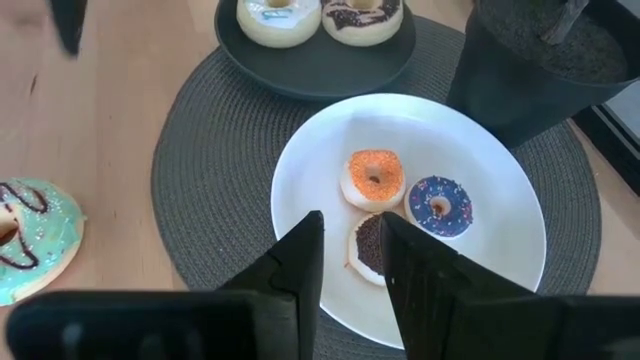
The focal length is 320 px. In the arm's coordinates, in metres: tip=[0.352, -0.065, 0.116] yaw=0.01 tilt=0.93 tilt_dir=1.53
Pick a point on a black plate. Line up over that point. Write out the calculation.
Black plate: pixel (315, 69)
Where the gripper would land: (325, 302)
Gap right in the image ≈ -0.009 m
Gap up in the image ≈ 0.215 m
Image right, in the arm's axes = (cos(yaw), sin(yaw)) = (cos(0.01), sin(0.01)) = (1.000, 0.010)
Image up, in the arm's axes = (-sin(yaw), cos(yaw)) = (-0.010, 1.000)
Move = gap right × image right + gap up × image up = -0.009 × (1.000, 0.010) + 0.215 × (-0.010, 1.000) = (-0.011, 0.215) m
Goal = tip + move = (0.352, -0.065) + (-0.011, 0.215) = (0.341, 0.150) m
Length of the move = √((-0.011)² + 0.215²) = 0.215 m
Lined up already (within 0.02 m)? 0.215 ≥ 0.02, so no
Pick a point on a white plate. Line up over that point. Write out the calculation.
White plate: pixel (500, 261)
Where the gripper would land: (325, 302)
Gap right in the image ≈ 0.126 m
Gap up in the image ≈ 0.033 m
Image right, in the arm's axes = (cos(yaw), sin(yaw)) = (cos(0.01), sin(0.01)) = (1.000, 0.010)
Image up, in the arm's axes = (-sin(yaw), cos(yaw)) = (-0.010, 1.000)
Move = gap right × image right + gap up × image up = 0.126 × (1.000, 0.010) + 0.033 × (-0.010, 1.000) = (0.126, 0.034) m
Goal = tip + move = (0.352, -0.065) + (0.126, 0.034) = (0.478, -0.031) m
Length of the move = √(0.126² + 0.034²) = 0.131 m
Lined up already (within 0.02 m)? 0.131 ≥ 0.02, so no
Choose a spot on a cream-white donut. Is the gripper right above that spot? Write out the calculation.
Cream-white donut: pixel (278, 18)
Where the gripper would land: (325, 302)
Gap right in the image ≈ -0.046 m
Gap up in the image ≈ 0.238 m
Image right, in the arm's axes = (cos(yaw), sin(yaw)) = (cos(0.01), sin(0.01)) = (1.000, 0.010)
Image up, in the arm's axes = (-sin(yaw), cos(yaw)) = (-0.010, 1.000)
Move = gap right × image right + gap up × image up = -0.046 × (1.000, 0.010) + 0.238 × (-0.010, 1.000) = (-0.048, 0.238) m
Goal = tip + move = (0.352, -0.065) + (-0.048, 0.238) = (0.304, 0.173) m
Length of the move = √((-0.048)² + 0.238²) = 0.243 m
Lined up (within 0.02 m)? 0.243 ≥ 0.02, so no
